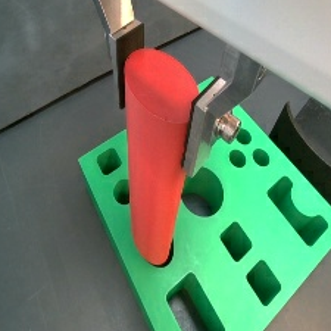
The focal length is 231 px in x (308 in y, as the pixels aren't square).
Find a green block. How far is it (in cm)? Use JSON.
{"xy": [277, 255], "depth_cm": 24.1}
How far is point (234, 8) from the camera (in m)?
0.066
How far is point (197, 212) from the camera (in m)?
0.311
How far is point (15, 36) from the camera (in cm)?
35.7
